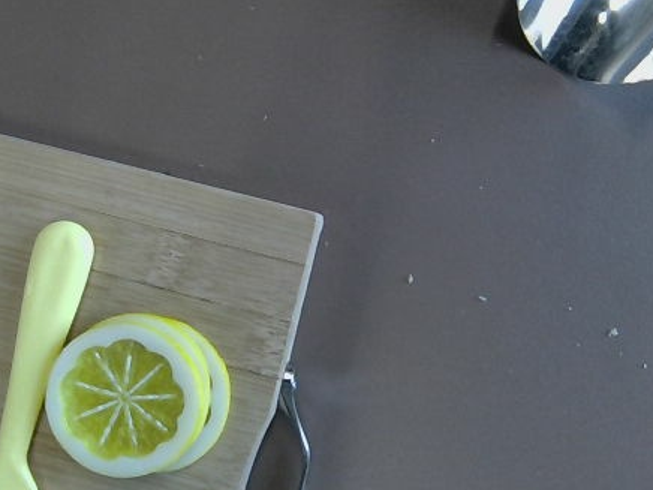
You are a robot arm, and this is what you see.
Question: How distant is the spot at pixel <438, 409> from the spot at pixel <367, 57>, in centimetres? Round it.
Answer: Around 14 centimetres

Question: Find the distance between the spot at pixel <2, 176> and the camera. Answer in centimetres. Round it.
Answer: Around 27 centimetres

Question: How far is the spot at pixel <163, 403> from me, looking through this camera, in centimetres? Round it.
Answer: Around 26 centimetres

Question: How far does the spot at pixel <339, 135> lie from the point of view of this shot, in centimetres? Round it.
Answer: Around 28 centimetres

Question: Compute the depth of the spot at pixel <388, 129> in camera coordinates. Answer in centimetres. Round it.
Answer: Around 28 centimetres

Question: How far away does the spot at pixel <575, 438> sit from the point where this was shot, in centimetres? Round it.
Answer: Around 27 centimetres

Question: Judging from the image, how far is the spot at pixel <388, 129> from the spot at pixel <163, 403>, in centimetres? Round it.
Answer: Around 14 centimetres

Question: how far away is the spot at pixel <575, 438> from the spot at pixel <2, 176>
Answer in centimetres. Round it.
Answer: Around 25 centimetres

